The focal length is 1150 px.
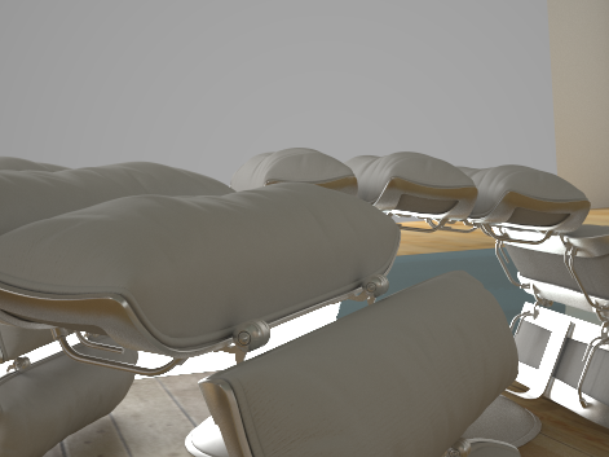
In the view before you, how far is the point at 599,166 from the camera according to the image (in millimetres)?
8195

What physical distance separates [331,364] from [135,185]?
38cm

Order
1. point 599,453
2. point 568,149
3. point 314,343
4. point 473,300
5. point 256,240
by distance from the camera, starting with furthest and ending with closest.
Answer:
1. point 568,149
2. point 599,453
3. point 473,300
4. point 256,240
5. point 314,343

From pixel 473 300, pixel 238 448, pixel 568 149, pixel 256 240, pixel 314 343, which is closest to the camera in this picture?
pixel 238 448

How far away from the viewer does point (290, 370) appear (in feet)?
2.14

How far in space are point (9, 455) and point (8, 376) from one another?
125 mm

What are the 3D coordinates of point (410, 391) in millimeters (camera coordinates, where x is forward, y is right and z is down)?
(733, 67, 103)

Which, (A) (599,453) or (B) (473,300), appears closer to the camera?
(B) (473,300)

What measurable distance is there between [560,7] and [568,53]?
337 millimetres

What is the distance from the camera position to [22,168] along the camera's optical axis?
1.14 meters

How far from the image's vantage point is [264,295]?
2.71 ft

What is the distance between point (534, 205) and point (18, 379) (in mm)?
755

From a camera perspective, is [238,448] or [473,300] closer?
[238,448]

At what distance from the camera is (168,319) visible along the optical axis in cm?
69

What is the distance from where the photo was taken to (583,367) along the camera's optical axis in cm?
174

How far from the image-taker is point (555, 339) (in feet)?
6.07

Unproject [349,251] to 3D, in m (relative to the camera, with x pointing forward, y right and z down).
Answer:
(1.01, 0.04, 0.02)

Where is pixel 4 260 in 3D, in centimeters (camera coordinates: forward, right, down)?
(68, -18, 2)

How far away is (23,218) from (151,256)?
0.19m

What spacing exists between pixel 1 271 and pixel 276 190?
34cm

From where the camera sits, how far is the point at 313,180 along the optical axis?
1498 millimetres

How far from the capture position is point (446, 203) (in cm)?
155

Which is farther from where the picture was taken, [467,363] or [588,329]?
[588,329]
